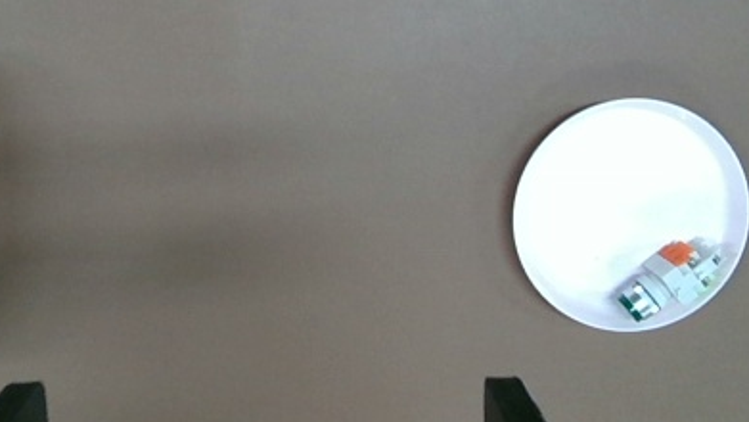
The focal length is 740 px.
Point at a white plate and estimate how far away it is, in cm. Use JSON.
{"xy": [631, 177], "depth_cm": 58.5}
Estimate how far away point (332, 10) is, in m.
0.580
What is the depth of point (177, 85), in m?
0.587
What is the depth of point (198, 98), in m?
0.588
